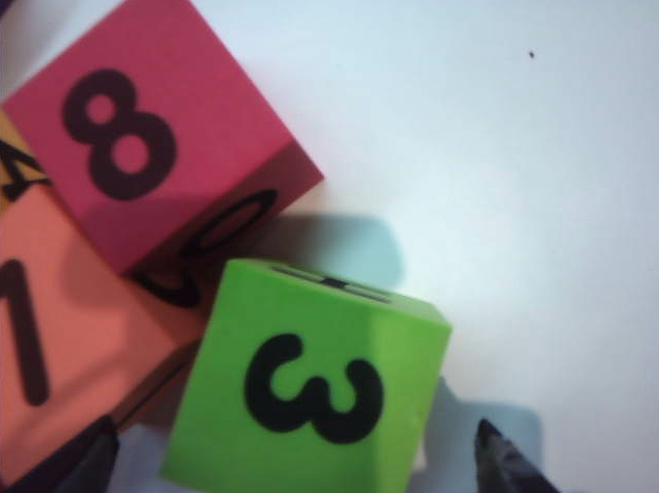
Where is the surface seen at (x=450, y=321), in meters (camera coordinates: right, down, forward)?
(0.037, 0.023, 0.144)

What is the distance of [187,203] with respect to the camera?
0.341 feet

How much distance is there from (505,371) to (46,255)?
4.97 inches

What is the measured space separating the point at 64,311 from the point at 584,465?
0.15m

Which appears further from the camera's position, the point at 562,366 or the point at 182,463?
the point at 562,366

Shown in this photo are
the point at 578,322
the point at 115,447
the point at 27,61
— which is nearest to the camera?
the point at 115,447

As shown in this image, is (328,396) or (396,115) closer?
(328,396)

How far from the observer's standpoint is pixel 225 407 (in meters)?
0.10

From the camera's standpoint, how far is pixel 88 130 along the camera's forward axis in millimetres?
107

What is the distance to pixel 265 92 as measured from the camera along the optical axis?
6.07 inches

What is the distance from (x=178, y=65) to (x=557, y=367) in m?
0.13

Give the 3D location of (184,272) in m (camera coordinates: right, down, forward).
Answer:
(-0.041, 0.007, 0.135)

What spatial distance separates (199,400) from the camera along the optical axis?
10.2 cm

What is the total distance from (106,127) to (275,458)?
3.19 inches

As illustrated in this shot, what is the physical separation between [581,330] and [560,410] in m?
0.03

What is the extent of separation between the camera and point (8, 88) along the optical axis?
6.54 inches

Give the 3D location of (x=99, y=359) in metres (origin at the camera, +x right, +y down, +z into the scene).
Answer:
(-0.050, 0.025, 0.105)

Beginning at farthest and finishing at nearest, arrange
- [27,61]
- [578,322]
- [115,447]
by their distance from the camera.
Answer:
[27,61] > [578,322] > [115,447]

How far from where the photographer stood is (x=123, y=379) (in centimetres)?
10.4

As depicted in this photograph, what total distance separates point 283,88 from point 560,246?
99 mm

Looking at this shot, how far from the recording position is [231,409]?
0.331ft

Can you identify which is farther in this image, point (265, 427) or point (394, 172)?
point (394, 172)

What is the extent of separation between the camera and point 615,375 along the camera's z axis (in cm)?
13.8
